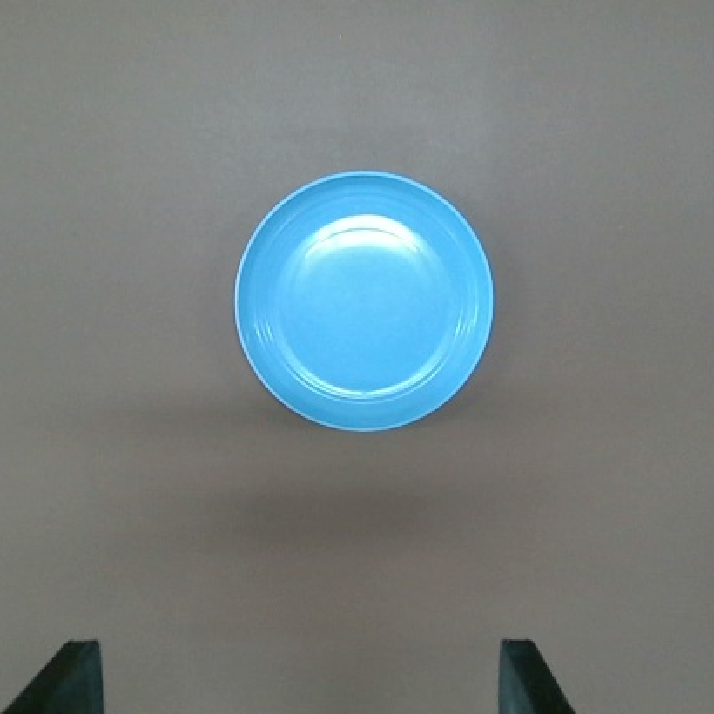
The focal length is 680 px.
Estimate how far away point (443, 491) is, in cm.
57.0
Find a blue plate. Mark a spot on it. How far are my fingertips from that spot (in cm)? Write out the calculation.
Where the fingertips would meet: pixel (302, 654), depth ≈ 16.4 cm
Blue plate: pixel (364, 291), depth ≈ 52.9 cm
Ahead = object depth − fingertip depth = 52.9 − 16.4 = 36.5 cm
Right of the fingertips ≈ 2.6 cm
Down from the fingertips ≈ -14.7 cm
Straight-line distance = √(ahead² + right² + down²) = √(36.5² + 2.6² + (-14.7)²) = 39.4 cm
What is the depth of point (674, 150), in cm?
51.7
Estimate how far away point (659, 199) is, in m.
0.524
